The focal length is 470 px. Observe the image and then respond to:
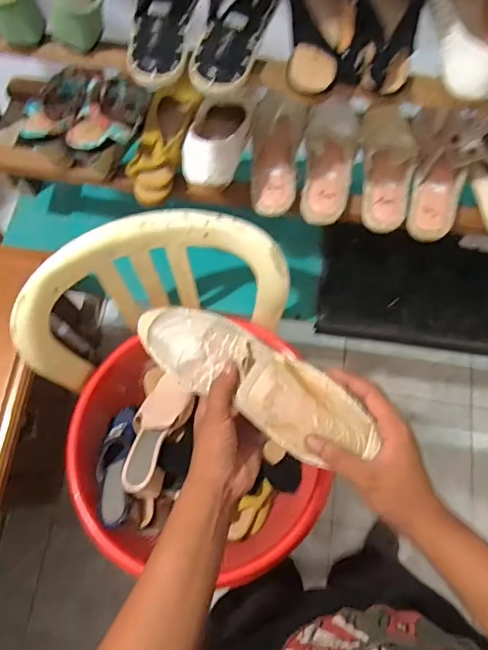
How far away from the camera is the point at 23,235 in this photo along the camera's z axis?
909 millimetres

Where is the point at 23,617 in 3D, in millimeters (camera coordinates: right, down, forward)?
(-606, 802, 1277)

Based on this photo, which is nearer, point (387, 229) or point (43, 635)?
point (387, 229)

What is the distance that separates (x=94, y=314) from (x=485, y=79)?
1104mm

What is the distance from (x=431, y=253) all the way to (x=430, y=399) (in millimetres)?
557

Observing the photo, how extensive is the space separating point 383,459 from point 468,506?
1119mm

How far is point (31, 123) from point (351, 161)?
0.48 metres

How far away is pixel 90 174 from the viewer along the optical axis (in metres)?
0.74

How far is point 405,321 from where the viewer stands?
105.8 centimetres

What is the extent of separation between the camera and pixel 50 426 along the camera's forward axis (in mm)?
1322

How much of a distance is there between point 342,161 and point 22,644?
1.46m

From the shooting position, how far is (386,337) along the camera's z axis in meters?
0.90

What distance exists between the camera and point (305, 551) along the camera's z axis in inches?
51.42

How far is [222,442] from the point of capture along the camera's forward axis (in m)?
0.47

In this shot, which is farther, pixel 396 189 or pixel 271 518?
pixel 271 518

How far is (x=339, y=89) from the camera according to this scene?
52.8 cm

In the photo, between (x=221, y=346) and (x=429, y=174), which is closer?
(x=221, y=346)

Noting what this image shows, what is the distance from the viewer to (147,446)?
0.81 metres

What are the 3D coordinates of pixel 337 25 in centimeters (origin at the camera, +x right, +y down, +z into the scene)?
(10.7, -34.3, 53.7)

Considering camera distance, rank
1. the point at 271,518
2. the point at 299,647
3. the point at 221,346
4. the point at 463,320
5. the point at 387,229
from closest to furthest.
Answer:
the point at 299,647 < the point at 221,346 < the point at 387,229 < the point at 271,518 < the point at 463,320

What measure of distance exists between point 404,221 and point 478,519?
1.09 metres

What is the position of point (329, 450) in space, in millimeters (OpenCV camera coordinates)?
(79, 117, 436)

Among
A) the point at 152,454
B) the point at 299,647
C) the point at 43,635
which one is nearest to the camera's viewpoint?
the point at 299,647
